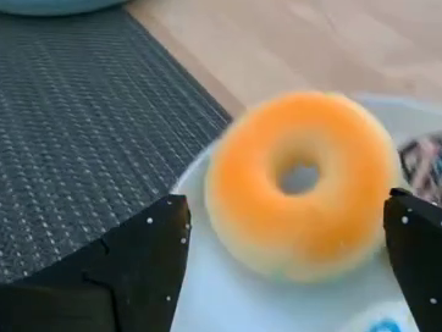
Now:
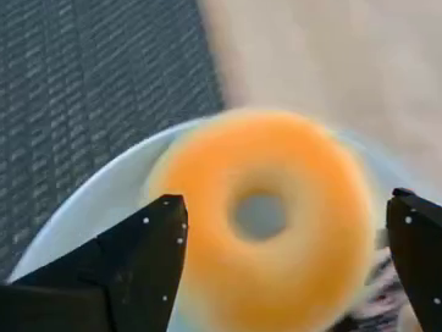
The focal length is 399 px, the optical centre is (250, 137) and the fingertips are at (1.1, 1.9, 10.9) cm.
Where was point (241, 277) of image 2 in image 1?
[295, 221]
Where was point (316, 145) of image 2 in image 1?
[331, 108]
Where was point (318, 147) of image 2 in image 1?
[332, 108]
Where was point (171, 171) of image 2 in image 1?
[221, 164]
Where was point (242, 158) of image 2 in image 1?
[274, 135]
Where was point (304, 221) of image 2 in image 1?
[335, 169]
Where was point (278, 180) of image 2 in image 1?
[309, 143]
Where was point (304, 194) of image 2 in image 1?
[332, 148]
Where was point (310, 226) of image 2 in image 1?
[341, 171]
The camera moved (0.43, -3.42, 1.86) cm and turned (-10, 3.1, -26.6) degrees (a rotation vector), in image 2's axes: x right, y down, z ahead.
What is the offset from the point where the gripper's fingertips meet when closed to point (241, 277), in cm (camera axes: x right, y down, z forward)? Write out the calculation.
Same point in image 1: (295, 221)
Lens distortion: small
Without the rotation = (295, 221) rotated by (10, -3.1, 26.6) degrees = (248, 158)
Shift in y = 158 - 277 = -119 px
Pixels from centre = 158 - 137 = 21 px
Depth = (focal length * move down - pixels from centre * move ahead) / shift = (399 * (-3.42) - 21 * 1.86) / (-119) = (-1364.58 - 39.06) / (-119) = -1403.64 / (-119) = 11.8 cm
Right of the camera = (x - centre x) * depth / focal length = (241 - 250) * 11.8 / 399 = -0.3 cm
Down from the camera = (y - centre y) * depth / focal length = (277 - 137) * 11.8 / 399 = 4.1 cm
From the fingertips = (right, down, depth) - fingertips = (-0.3, 4.1, 11.8) - (1.1, 1.9, 10.9) = (-1.4, 2.2, 0.9) cm
Between the fingers? no
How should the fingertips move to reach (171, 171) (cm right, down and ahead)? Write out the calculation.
Same point in image 1: (221, 164)
Lens distortion: small
Without the rotation = (221, 164) rotated by (10, -3.1, 26.6) degrees = (207, 76)
Shift in y = 76 - 171 = -95 px
Pixels from centre = 76 - 137 = -61 px
Depth = (focal length * move down - pixels from centre * move ahead) / shift = (399 * (-3.42) - (-61) * 1.86) / (-95) = (-1364.58 - (-113.46)) / (-95) = -1251.12 / (-95) = 13.2 cm
Right of the camera = (x - centre x) * depth / focal length = (171 - 250) * 13.2 / 399 = -2.6 cm
Down from the camera = (y - centre y) * depth / focal length = (171 - 137) * 13.2 / 399 = 1.1 cm
From the fingertips = (right, down, depth) - fingertips = (-2.6, 1.1, 13.2) - (1.1, 1.9, 10.9) = (-3.7, -0.8, 2.3) cm
Between the fingers? no
